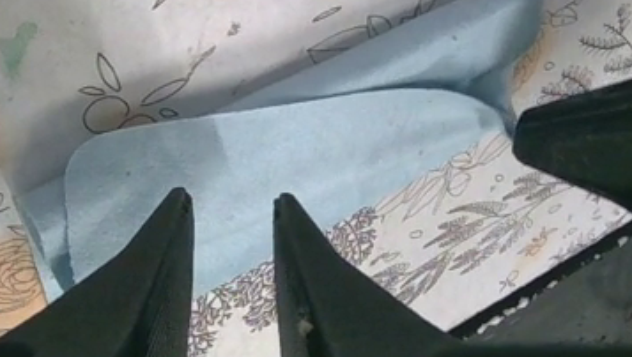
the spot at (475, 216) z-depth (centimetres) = 26.0
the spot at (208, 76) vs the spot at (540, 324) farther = spot at (540, 324)
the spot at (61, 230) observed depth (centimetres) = 16.0
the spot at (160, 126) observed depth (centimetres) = 16.0
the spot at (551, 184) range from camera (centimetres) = 27.6
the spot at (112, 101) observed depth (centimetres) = 15.3
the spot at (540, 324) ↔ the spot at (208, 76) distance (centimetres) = 22.2
